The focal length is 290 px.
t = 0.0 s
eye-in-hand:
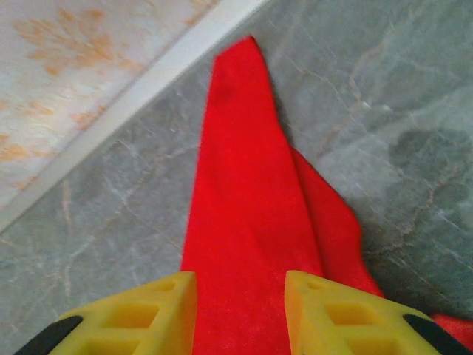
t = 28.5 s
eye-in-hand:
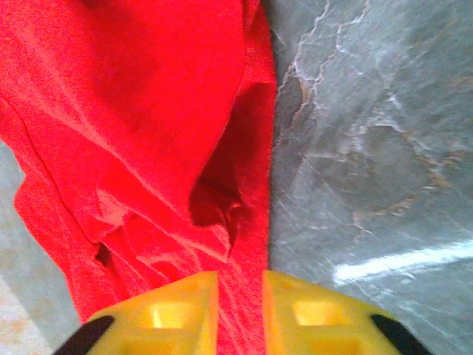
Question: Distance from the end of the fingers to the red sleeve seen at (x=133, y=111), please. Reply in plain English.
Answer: Roughly 81 mm.

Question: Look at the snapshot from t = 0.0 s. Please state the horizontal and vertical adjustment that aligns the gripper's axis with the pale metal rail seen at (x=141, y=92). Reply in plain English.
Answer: Needs 67 mm to the left and 37 mm up to point at the pale metal rail seen at (x=141, y=92).

